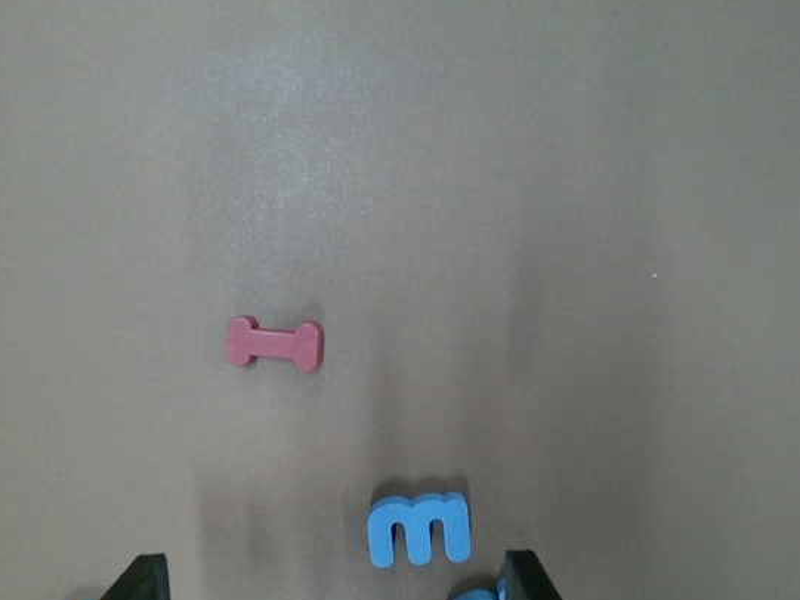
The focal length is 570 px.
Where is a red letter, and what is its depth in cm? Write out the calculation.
Position in the image: (277, 345)
Opposite edges: (226, 340), (323, 347)
Apparent span = √((323 - 226)² + (347 - 340)²) = 97 px
True span ≈ 3.4 cm
Depth = focal length × true span / apparent span = 570 × 3.4 / 97 = 20.0 cm
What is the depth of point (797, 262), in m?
0.200
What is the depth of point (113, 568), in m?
0.217
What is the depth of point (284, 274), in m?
0.202
